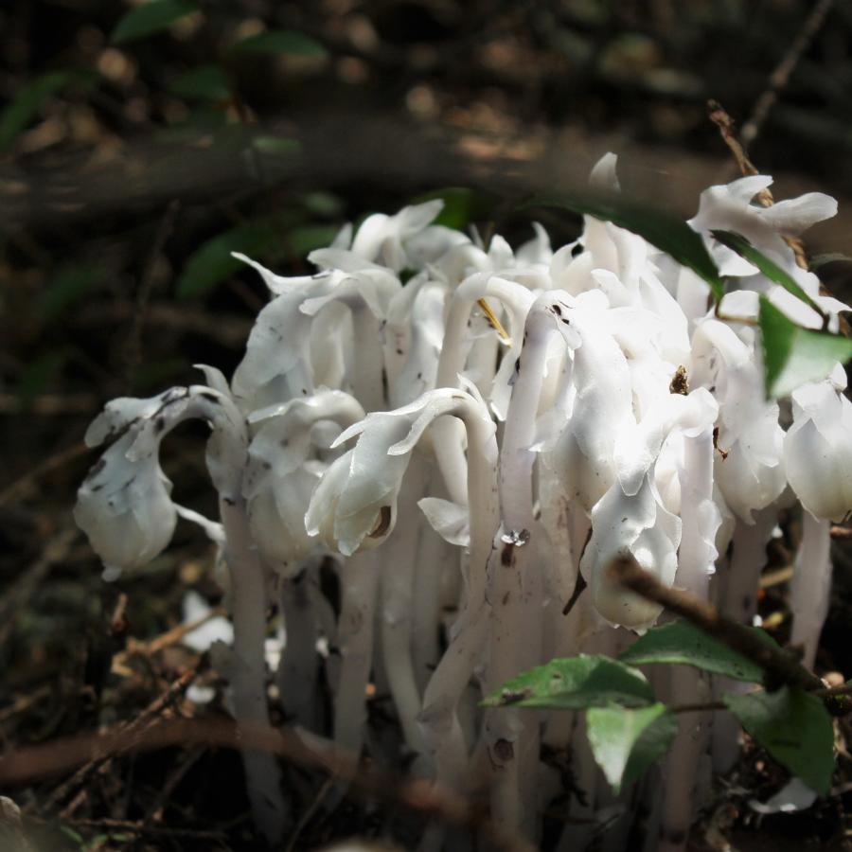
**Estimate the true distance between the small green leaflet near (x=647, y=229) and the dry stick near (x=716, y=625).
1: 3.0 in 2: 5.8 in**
1

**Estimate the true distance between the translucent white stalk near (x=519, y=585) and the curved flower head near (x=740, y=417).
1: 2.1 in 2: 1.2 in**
1

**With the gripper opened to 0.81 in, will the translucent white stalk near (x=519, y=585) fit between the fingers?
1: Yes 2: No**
1

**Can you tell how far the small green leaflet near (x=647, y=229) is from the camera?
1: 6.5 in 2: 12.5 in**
2

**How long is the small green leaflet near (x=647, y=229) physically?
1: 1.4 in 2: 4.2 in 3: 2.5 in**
1

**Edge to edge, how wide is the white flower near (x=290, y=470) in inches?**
0.6 in.

